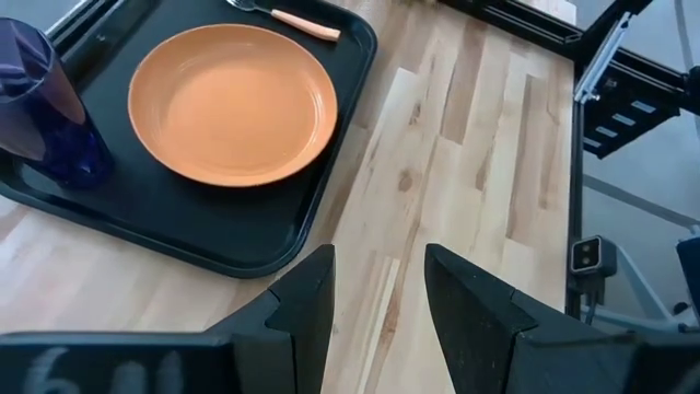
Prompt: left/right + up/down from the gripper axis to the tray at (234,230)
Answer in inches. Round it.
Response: 6 inches left and 5 inches down

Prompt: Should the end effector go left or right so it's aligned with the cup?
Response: left

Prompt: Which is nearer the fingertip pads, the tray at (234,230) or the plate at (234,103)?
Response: the tray

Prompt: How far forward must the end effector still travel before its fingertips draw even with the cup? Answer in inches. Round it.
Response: about 8 inches

